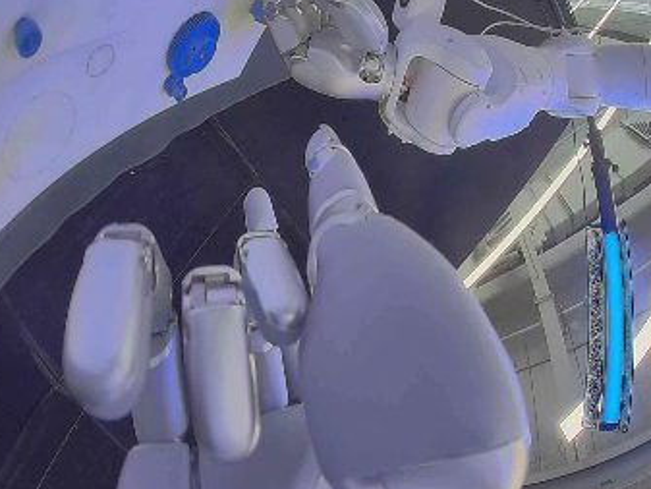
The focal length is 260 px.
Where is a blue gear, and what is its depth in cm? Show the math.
Location: (192, 45)
Opposite edges: (178, 76), (209, 13)
Apparent size = √((209 - 178)² + (76 - 13)²) = 70 px
Physical size ≈ 5.6 cm
Depth = focal length · physical size / apparent size = 260 · 5.6 / 70 = 20.8 cm
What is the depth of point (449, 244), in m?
1.220
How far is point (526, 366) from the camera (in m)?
2.261
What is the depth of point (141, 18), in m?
0.131
